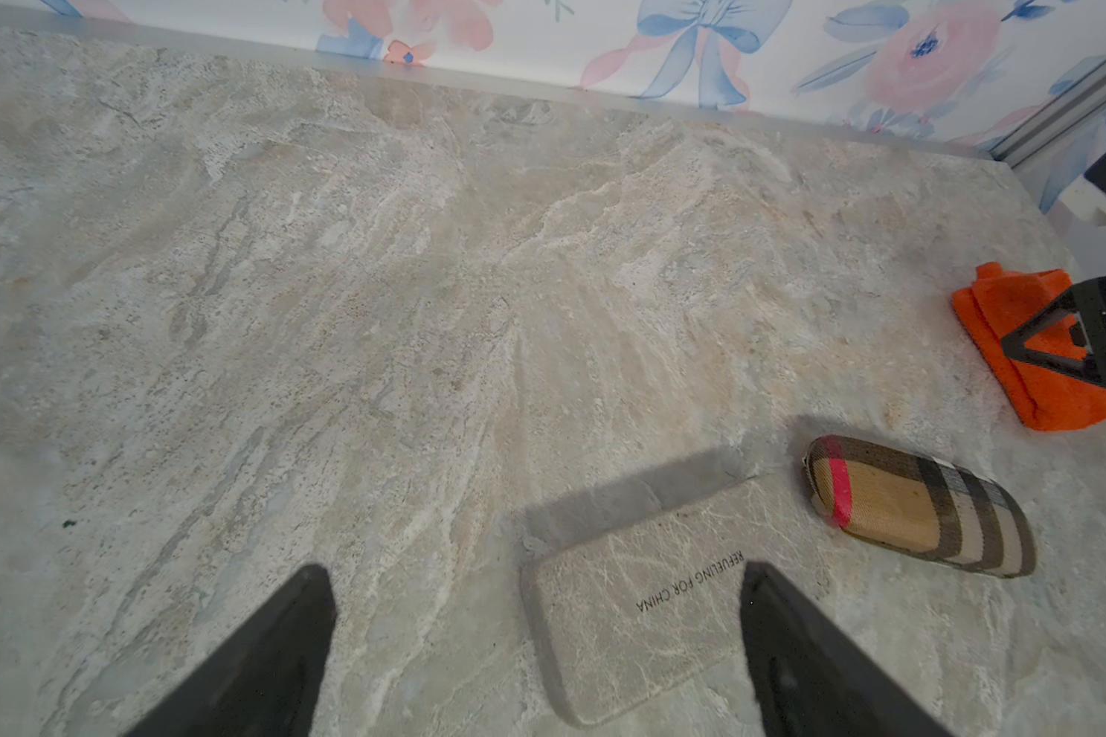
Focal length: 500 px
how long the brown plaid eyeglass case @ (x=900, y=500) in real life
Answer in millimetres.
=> Around 154 millimetres long.
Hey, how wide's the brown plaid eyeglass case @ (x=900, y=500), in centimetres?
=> About 6.3 centimetres, judging by the image.
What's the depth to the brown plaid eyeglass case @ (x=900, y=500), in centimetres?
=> Close to 30.3 centimetres.
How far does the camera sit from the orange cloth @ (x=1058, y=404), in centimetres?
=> Somewhere near 40.0 centimetres.
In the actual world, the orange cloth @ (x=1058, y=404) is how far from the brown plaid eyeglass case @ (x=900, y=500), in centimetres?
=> I get 22.2 centimetres.
